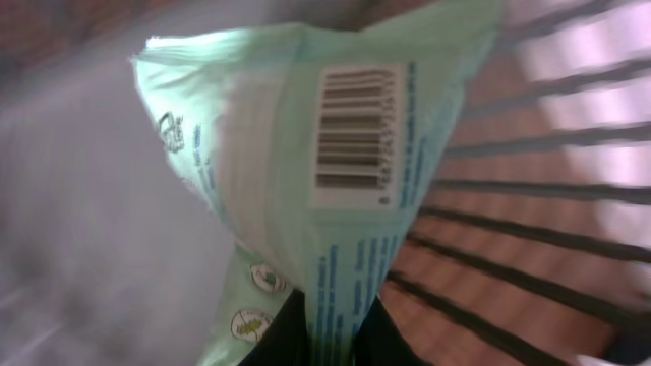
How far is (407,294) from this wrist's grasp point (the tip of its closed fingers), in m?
0.131

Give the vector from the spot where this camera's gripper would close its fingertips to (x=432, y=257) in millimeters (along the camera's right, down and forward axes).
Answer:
(70, 16, 124)

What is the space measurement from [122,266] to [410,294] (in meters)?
0.186

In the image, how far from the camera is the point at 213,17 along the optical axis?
0.727ft

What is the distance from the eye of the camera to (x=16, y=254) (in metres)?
0.193

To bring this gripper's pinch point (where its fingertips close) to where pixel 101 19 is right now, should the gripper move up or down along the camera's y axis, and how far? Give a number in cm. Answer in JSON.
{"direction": "up", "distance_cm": 13.0}

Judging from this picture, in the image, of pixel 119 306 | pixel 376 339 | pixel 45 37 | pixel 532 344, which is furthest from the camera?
pixel 119 306

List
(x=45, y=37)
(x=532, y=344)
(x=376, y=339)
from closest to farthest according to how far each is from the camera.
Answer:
(x=376, y=339), (x=532, y=344), (x=45, y=37)

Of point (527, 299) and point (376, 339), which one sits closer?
point (376, 339)

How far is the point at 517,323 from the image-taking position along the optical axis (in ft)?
0.526

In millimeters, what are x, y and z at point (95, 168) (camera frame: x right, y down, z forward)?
(-147, -10, 205)

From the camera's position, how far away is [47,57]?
0.615 feet

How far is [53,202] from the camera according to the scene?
0.197 metres

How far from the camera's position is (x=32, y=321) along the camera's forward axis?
19.6 cm

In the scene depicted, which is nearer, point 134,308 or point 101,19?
point 101,19

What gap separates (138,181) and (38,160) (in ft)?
0.178

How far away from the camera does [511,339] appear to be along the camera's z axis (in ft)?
0.516

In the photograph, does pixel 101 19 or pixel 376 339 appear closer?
pixel 376 339

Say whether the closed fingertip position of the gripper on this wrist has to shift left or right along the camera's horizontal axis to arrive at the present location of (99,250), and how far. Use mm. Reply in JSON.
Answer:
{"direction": "left", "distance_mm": 144}

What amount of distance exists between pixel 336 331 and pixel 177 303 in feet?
0.656

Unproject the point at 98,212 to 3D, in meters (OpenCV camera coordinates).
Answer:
(-0.145, 0.019, 0.206)

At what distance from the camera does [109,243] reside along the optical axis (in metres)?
0.209

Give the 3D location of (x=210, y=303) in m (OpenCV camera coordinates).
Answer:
(-0.084, 0.085, 0.232)

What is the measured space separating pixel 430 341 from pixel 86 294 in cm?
21.0

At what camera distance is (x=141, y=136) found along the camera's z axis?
0.702 ft

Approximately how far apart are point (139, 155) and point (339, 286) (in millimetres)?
199

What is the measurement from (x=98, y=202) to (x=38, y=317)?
75 mm
